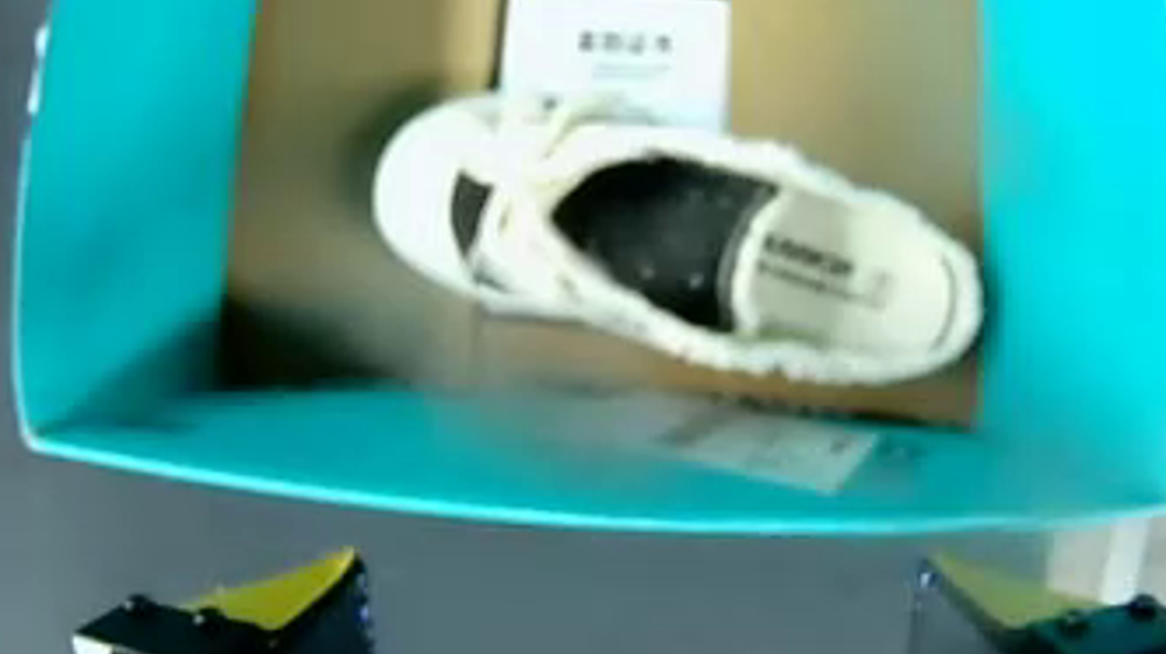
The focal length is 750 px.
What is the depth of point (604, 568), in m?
0.35
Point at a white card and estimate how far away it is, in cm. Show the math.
Location: (653, 50)
Edge pixels: (503, 48), (727, 62)
Span in pixels = √((727 - 503)² + (62 - 48)²) = 224 px
Physical span ≈ 10.8 cm
Distance = focal length · physical span / span in pixels = 750 · 10.8 / 224 = 36.2 cm
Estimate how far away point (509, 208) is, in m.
0.27
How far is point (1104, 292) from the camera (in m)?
0.24
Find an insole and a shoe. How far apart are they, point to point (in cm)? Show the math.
Insole: at (653, 218), depth ≈ 27.5 cm
Shoe: at (712, 250), depth ≈ 26.6 cm
Difference in the image plane ≈ 2.5 cm
Depth difference = 27.5 - 26.6 = 0.9 cm
Total distance = √(difference in the image plane² + depth difference²) = √(2.5² + 0.9²) = 2.7 cm
